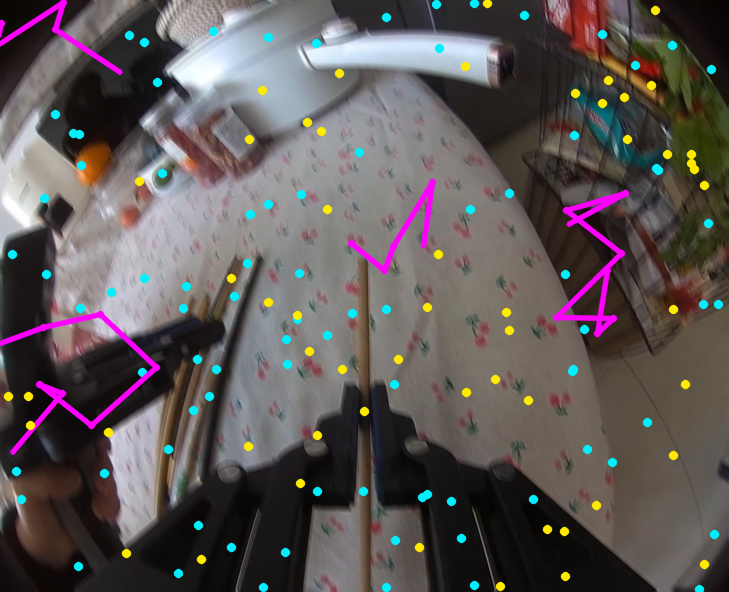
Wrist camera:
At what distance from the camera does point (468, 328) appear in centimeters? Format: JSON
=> {"estimate_cm": 15.8}
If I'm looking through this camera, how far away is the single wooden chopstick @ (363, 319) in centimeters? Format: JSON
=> {"estimate_cm": 13.9}
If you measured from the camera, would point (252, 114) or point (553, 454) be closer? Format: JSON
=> {"estimate": "point (553, 454)"}
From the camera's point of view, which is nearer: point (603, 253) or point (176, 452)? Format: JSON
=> {"estimate": "point (176, 452)"}
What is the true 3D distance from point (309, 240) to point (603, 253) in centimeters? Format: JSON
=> {"estimate_cm": 31.9}
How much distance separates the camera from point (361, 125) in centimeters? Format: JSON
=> {"estimate_cm": 25.4}
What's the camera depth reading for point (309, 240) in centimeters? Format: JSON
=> {"estimate_cm": 21.9}
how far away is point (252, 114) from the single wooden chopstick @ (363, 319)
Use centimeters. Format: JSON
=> {"estimate_cm": 29.0}
